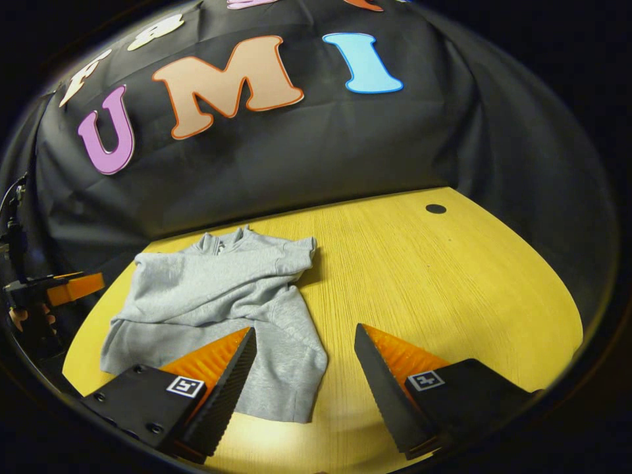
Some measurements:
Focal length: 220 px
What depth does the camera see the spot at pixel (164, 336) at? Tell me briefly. That's 25.0 centimetres.
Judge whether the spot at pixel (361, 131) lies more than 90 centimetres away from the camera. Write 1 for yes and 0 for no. 0
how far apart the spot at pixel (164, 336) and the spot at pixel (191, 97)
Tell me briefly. It comes to 64.6 centimetres.
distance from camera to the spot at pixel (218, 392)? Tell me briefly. I'd say 6.0 centimetres.
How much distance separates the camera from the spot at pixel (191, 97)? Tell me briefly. I'd estimate 37.9 centimetres.
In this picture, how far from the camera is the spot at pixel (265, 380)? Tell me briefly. 18.5 centimetres or so.
